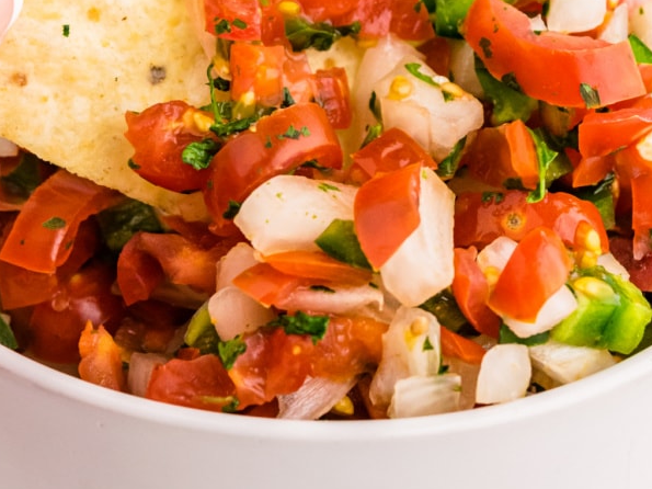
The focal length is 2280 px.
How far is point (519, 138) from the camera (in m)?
0.263
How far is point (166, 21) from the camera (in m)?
0.276
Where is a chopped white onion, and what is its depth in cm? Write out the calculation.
Pixel: (425, 246)
Opposite edges: (409, 304), (442, 181)
Apparent size = √((442 - 409)² + (304 - 181)²) = 127 px
Real size ≈ 1.4 cm
Depth = focal length × real size / apparent size = 2280 × 1.4 / 127 = 25.1 cm
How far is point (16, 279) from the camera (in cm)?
26.7
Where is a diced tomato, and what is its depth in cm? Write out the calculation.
Pixel: (550, 58)
Opposite edges: (465, 23), (642, 93)
Apparent size = √((642 - 465)² + (93 - 23)²) = 190 px
Real size ≈ 2.2 cm
Depth = focal length × real size / apparent size = 2280 × 2.2 / 190 = 26.4 cm
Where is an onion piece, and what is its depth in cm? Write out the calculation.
Pixel: (293, 213)
Opposite edges: (238, 227), (355, 193)
Apparent size = √((355 - 238)² + (227 - 193)²) = 122 px
Real size ≈ 1.3 cm
Depth = focal length × real size / apparent size = 2280 × 1.3 / 122 = 24.3 cm
